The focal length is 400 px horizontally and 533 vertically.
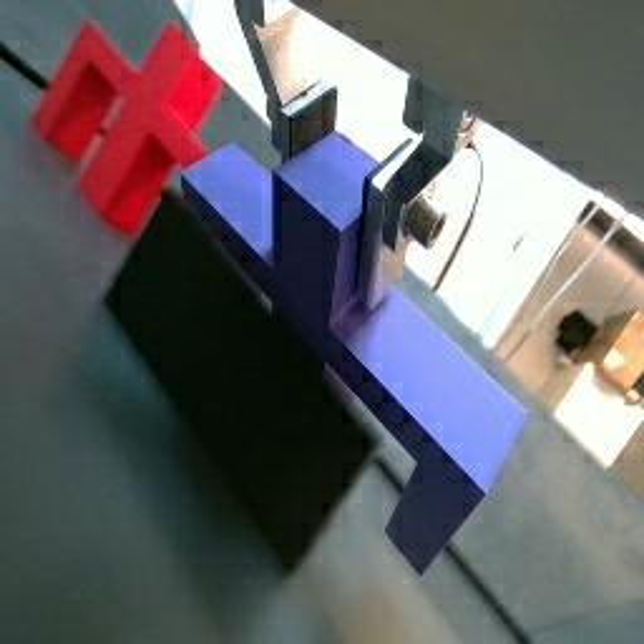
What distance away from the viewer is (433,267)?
56.4cm

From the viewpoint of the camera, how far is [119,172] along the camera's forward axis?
0.25m

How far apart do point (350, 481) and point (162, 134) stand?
0.639 feet

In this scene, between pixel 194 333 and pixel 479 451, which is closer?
pixel 479 451

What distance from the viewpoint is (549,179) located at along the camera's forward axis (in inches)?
20.89

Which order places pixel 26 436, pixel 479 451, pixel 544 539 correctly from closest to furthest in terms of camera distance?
pixel 26 436, pixel 479 451, pixel 544 539

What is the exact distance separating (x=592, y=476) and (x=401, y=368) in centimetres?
39.3

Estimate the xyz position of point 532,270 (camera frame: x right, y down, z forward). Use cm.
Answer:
(29.0, -5.4, 52.2)

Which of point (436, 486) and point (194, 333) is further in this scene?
point (194, 333)

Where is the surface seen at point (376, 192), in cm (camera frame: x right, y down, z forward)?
(1.7, -2.7, 10.8)

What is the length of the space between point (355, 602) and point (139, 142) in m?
0.23

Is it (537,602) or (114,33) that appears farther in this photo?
(114,33)

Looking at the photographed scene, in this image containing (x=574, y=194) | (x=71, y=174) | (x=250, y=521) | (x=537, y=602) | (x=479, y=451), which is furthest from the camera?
(x=574, y=194)

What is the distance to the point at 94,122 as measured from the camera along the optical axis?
0.965ft

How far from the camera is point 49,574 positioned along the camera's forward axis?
7.6 cm

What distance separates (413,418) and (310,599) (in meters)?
0.06

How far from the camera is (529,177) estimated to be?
0.54 m

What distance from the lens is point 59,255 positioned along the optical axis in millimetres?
171

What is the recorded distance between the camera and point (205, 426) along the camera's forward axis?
15.4cm

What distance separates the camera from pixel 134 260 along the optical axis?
170 millimetres

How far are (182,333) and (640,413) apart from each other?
4690 mm

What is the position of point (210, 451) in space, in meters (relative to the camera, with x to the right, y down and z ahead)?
(-0.040, 0.037, 0.152)

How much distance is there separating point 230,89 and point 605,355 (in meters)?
4.32
